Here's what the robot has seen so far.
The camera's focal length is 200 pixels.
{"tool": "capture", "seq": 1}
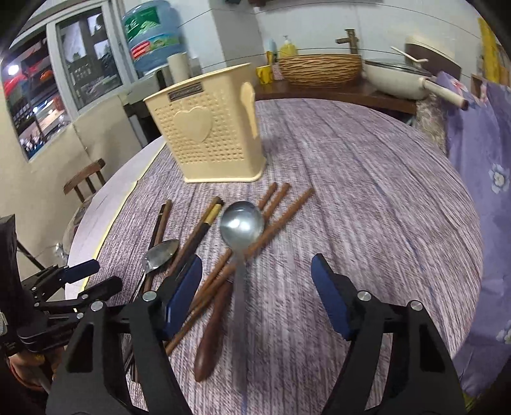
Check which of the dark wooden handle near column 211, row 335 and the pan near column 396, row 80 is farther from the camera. The pan.
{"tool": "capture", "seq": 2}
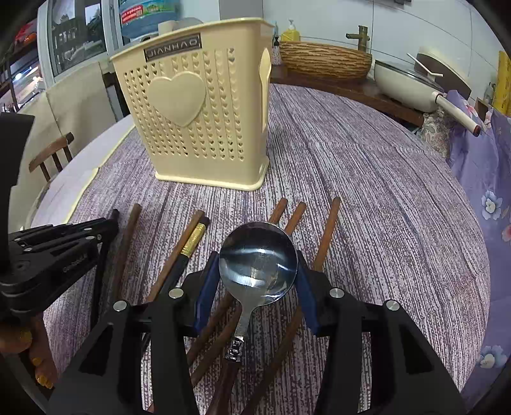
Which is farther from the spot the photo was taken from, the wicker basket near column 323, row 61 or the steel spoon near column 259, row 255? The wicker basket.
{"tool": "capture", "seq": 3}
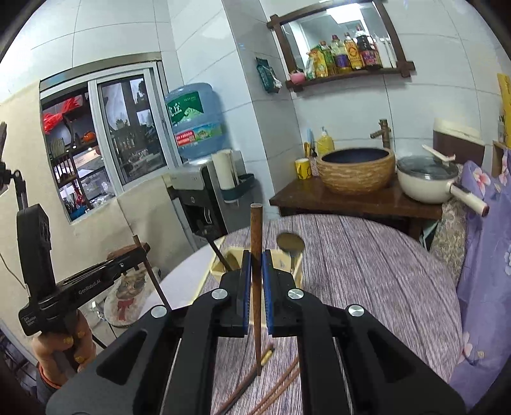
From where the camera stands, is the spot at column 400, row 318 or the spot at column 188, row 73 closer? The spot at column 400, row 318.
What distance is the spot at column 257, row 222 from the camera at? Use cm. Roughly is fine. About 12 cm.
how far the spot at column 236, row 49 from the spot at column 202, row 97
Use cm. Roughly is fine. About 30 cm.
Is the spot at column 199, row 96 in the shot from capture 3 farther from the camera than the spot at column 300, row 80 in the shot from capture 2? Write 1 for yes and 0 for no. 1
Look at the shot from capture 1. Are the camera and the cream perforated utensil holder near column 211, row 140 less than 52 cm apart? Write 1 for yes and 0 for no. 1
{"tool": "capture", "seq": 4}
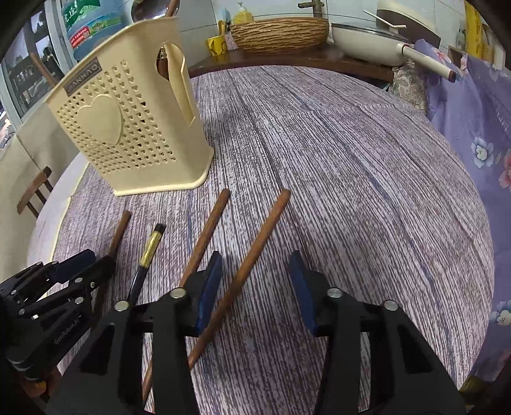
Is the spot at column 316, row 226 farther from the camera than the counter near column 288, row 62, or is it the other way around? The counter near column 288, row 62.
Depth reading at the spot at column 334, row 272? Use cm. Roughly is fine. About 12 cm.
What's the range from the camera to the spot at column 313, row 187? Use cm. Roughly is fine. About 16 cm.
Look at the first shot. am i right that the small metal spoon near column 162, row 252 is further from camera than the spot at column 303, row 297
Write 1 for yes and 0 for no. 1
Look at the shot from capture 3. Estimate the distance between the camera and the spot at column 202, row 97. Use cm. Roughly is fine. About 83 cm.
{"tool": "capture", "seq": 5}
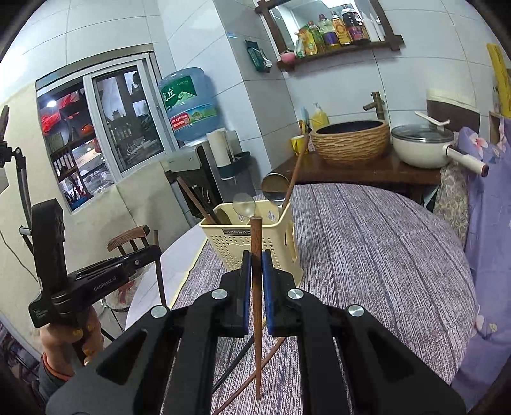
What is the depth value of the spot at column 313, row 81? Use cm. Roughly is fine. About 96 cm.
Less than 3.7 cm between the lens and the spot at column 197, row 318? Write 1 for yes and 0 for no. 0
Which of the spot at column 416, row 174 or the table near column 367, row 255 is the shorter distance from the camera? The table near column 367, row 255.
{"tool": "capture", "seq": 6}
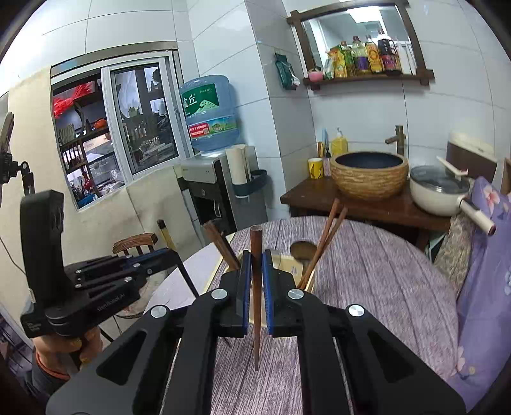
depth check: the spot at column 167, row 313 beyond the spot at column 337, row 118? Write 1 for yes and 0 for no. 0
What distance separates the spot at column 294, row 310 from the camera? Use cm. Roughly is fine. About 7 cm.
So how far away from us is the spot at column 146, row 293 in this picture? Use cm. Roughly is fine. About 63 cm.
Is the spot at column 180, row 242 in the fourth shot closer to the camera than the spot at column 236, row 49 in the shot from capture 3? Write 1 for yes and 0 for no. 1
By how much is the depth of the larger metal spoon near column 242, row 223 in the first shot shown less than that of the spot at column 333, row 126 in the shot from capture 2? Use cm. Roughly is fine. 11 cm.
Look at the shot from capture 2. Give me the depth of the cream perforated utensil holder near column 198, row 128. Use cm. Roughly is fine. About 15 cm.
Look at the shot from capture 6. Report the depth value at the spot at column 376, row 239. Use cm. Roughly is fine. About 51 cm.
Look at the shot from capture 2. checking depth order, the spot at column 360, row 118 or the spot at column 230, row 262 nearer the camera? The spot at column 230, row 262.
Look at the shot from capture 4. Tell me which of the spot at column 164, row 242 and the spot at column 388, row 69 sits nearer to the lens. The spot at column 164, row 242.
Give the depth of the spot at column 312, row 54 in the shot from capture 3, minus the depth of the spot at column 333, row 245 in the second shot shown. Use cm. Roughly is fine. 66 cm.
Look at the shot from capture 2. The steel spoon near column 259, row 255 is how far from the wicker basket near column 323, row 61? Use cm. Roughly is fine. About 68 cm.
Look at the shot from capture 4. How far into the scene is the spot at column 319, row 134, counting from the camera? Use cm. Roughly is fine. About 21 cm.
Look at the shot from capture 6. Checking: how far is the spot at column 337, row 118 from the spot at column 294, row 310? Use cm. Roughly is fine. About 119 cm.
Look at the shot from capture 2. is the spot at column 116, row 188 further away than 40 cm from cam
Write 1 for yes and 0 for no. 0
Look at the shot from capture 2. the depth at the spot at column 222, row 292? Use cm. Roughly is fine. About 13 cm.
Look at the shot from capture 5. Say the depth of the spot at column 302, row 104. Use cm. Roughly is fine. About 109 cm.
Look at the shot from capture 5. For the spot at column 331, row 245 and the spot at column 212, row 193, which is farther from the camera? The spot at column 212, row 193.
